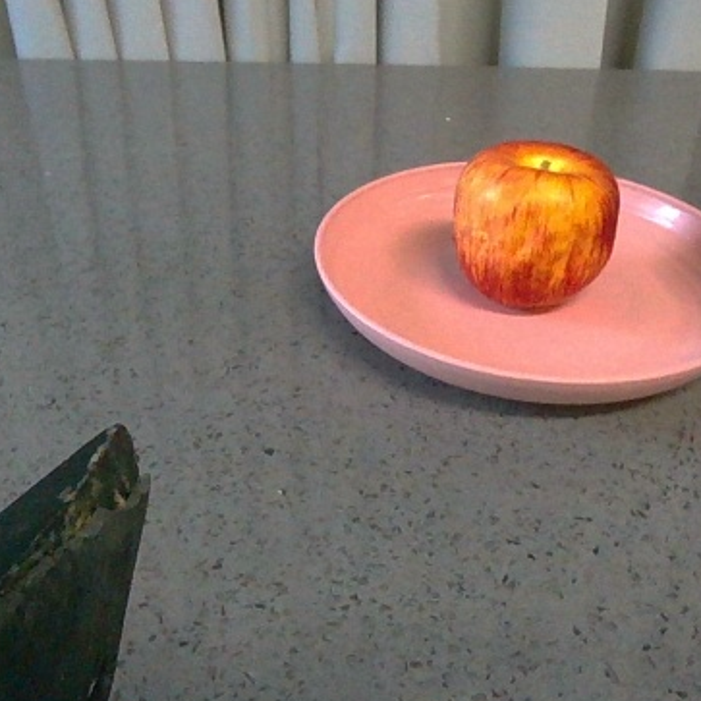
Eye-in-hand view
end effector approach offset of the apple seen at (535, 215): 19.4 cm
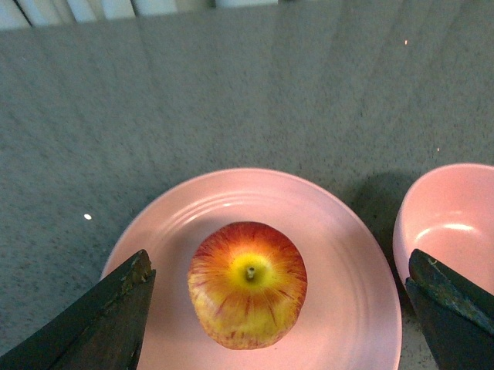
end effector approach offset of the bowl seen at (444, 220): 13.3 cm
